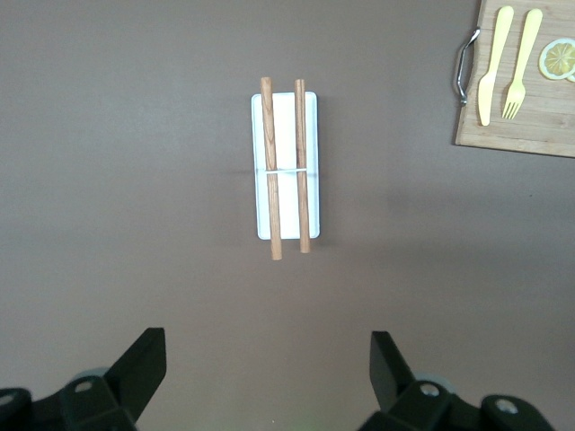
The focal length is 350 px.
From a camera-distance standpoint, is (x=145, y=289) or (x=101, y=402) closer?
(x=101, y=402)

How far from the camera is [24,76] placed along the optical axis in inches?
22.39

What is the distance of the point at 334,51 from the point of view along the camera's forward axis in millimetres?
552

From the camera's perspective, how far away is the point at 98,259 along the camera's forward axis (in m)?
0.623

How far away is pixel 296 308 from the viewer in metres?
0.631

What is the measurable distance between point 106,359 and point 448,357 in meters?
0.645

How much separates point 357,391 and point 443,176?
428mm

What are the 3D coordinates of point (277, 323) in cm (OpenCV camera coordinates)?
(-2.4, 19.1, 63.7)

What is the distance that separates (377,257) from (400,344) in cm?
17.3

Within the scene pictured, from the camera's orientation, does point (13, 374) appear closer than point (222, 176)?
No

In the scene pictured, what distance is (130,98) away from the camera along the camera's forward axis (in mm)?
571

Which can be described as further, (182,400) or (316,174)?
(182,400)

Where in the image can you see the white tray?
(310, 162)

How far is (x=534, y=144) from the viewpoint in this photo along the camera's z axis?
1.822 feet

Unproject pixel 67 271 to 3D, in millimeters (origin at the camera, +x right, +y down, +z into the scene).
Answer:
(-405, 95, 628)

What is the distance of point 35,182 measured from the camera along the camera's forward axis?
0.600 metres

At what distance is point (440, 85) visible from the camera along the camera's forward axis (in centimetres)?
55.7

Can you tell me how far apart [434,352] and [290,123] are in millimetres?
486
